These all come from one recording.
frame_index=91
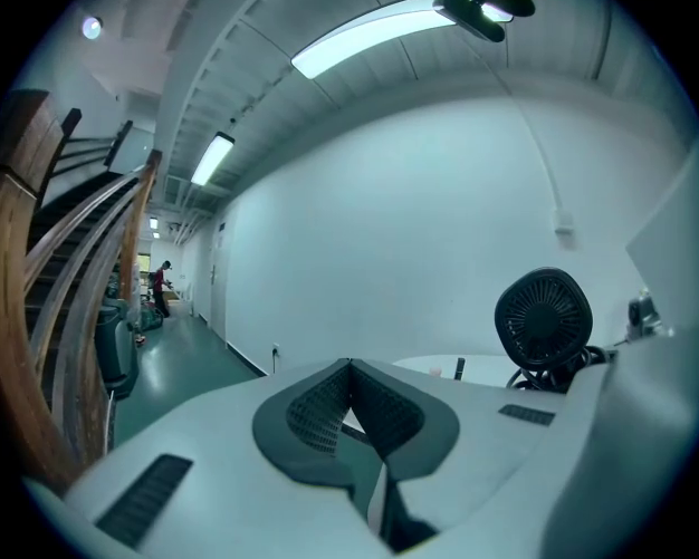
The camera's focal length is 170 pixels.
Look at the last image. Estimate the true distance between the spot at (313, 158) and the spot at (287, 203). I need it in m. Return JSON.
{"result_m": 0.45}

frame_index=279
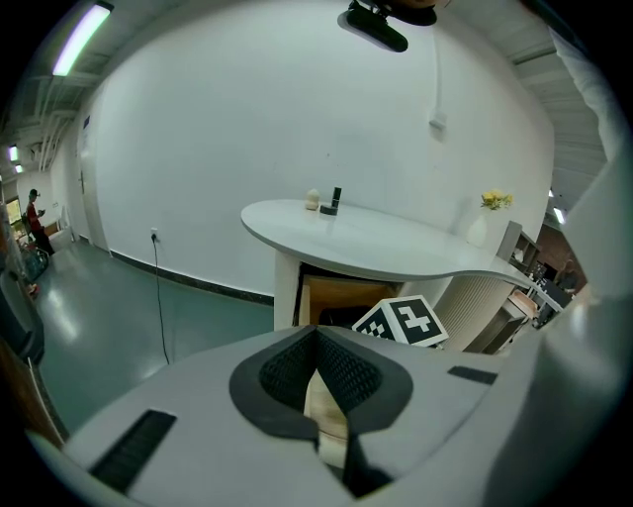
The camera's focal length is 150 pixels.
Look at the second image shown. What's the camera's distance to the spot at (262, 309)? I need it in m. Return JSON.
{"result_m": 0.95}

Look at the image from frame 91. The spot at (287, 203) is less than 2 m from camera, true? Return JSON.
{"result": true}

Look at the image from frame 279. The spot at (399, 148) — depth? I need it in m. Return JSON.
{"result_m": 0.58}

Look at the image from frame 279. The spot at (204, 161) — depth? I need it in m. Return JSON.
{"result_m": 0.61}

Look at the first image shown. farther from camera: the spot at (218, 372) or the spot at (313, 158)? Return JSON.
{"result": "spot at (218, 372)"}

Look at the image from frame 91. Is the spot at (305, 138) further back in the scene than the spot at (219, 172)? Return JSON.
{"result": false}

